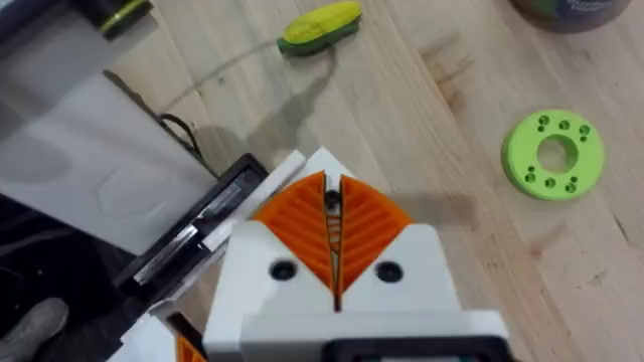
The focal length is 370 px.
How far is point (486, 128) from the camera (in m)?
0.37
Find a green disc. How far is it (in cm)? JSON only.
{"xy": [557, 125], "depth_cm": 35.1}
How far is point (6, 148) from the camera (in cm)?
12.4
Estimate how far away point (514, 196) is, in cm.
36.8
